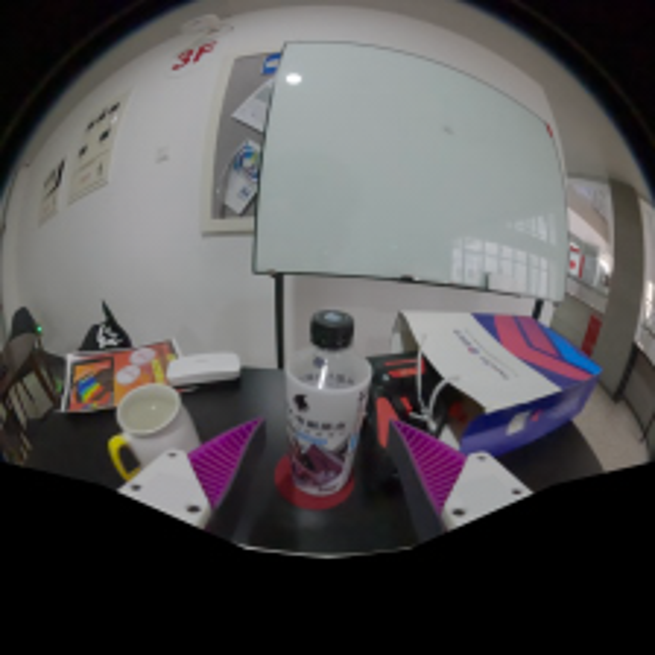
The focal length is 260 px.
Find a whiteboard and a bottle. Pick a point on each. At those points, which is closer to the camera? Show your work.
Whiteboard: at (378, 162), depth ≈ 57.7 cm
Bottle: at (328, 384), depth ≈ 16.5 cm
Comparison: 16.5 < 57.7
Closer to the camera: bottle
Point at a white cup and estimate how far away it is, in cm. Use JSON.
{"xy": [153, 419], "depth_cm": 20.7}
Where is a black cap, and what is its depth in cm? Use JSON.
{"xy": [331, 328], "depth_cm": 16.1}
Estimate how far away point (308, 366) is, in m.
0.17
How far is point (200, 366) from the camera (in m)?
0.38
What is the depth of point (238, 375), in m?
0.42
